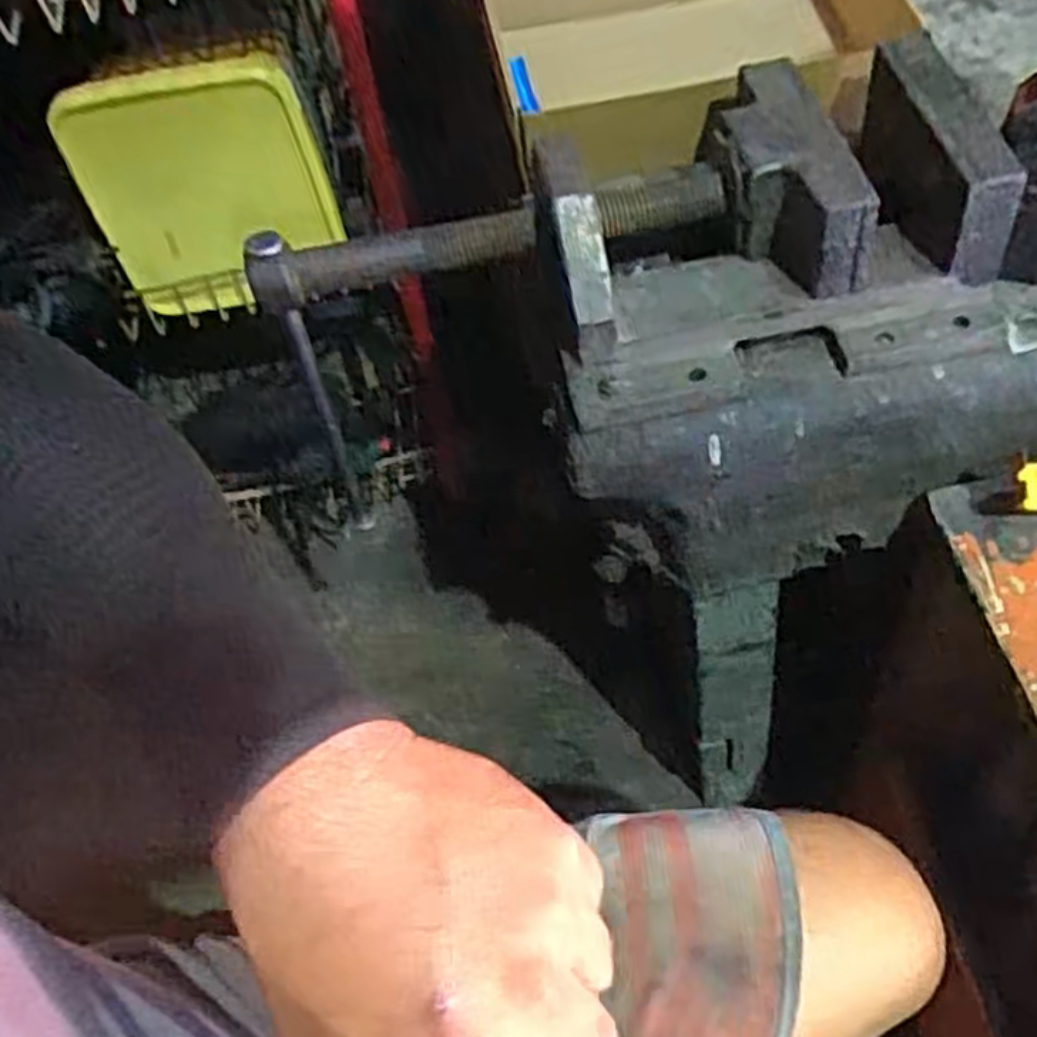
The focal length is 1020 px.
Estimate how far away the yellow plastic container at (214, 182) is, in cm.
85.6
